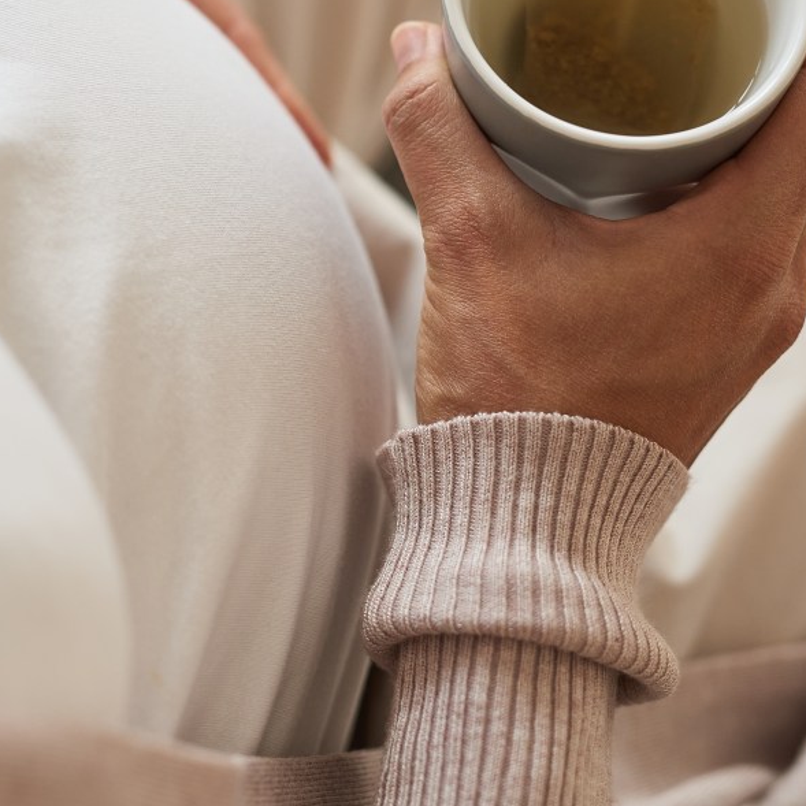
Check whether the width of the ribbed cuff located at (526, 541) is under 3 in. Yes or no?
yes
I'd like the distance from the camera to the ribbed cuff located at (526, 541).
17 in
